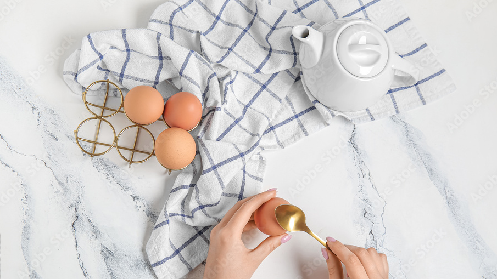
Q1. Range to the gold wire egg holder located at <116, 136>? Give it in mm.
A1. Maybe 499 millimetres.

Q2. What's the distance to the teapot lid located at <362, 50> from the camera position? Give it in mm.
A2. Looks like 437 millimetres.

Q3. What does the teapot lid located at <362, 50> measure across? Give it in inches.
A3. 2.3 inches wide.

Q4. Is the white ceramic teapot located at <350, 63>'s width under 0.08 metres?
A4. no

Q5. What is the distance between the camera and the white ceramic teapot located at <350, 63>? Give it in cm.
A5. The white ceramic teapot located at <350, 63> sits about 43.7 centimetres away.

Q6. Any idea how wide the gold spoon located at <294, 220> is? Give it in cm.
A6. 2.7 centimetres wide.

